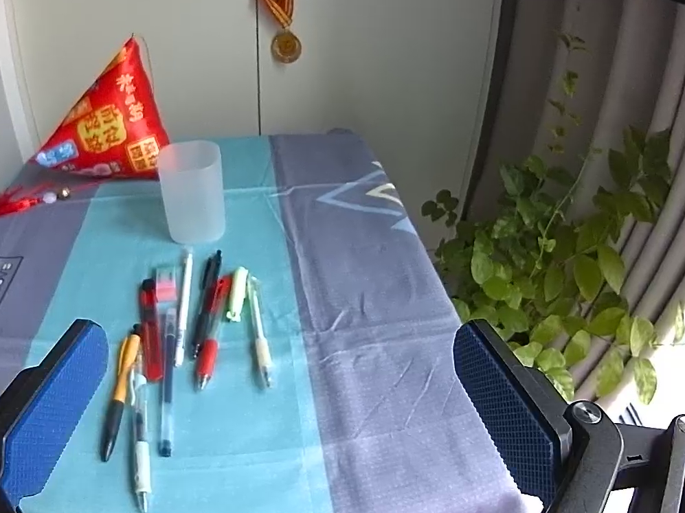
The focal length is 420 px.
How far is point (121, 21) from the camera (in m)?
0.76
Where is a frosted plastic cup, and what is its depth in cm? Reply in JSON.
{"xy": [192, 187], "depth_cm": 42.8}
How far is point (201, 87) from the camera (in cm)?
85.1
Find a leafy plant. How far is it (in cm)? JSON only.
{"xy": [539, 271], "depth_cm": 59.2}
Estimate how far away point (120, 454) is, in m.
0.25
